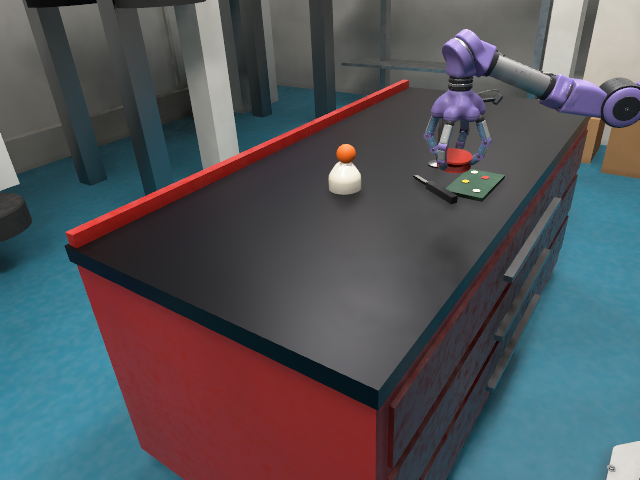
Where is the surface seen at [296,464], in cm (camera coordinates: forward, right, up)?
(113.9, -5.4, -52.0)

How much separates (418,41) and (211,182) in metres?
4.702

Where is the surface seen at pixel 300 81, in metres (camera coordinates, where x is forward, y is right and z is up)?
(6.804, -0.270, 2.192)

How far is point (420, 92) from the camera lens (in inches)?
102.59

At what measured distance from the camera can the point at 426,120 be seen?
2.165m

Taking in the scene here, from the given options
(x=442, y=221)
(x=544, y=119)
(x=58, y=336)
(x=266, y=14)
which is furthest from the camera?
(x=266, y=14)

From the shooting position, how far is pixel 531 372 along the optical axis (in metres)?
2.052

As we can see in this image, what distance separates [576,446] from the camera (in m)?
1.739

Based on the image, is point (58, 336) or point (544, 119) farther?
point (58, 336)

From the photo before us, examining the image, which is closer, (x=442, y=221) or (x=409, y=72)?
(x=442, y=221)

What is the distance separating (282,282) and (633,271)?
2.327 meters

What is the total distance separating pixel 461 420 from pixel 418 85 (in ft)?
16.460

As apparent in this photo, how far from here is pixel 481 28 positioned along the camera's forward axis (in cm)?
517.2

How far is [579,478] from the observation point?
1.634 m

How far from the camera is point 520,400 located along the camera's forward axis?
1928 millimetres

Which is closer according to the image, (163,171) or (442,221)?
(442,221)

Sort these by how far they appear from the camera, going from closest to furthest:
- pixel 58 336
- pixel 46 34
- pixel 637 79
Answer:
pixel 58 336 → pixel 46 34 → pixel 637 79

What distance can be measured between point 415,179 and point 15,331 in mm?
2131

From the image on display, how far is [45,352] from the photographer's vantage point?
2315mm

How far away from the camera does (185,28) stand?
136.94 inches

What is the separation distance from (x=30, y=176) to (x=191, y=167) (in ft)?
4.695

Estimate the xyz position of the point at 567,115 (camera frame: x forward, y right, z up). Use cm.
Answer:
(212.4, 106.9, 53.8)

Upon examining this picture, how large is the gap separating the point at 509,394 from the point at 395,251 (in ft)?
3.595
